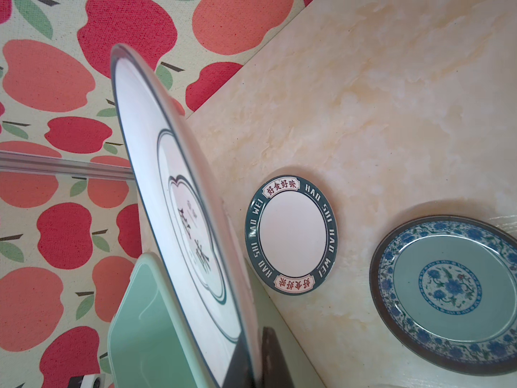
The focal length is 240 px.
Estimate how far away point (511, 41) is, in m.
0.238
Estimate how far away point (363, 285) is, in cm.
32.5
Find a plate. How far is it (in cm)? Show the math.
Location: (465, 300)
Edges: (430, 361), (497, 228)
Span in pixels = sqrt((497 - 430)^2 + (361 - 228)^2) = 149 px
Physical span ≈ 14.8 cm
Distance from the camera = focal length * physical span / span in pixels = 240 * 14.8 / 149 = 23.8 cm
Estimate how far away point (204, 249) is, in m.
0.141
